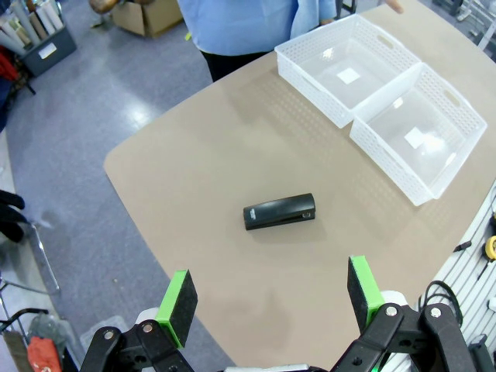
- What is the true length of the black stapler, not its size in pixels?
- 114 millimetres.
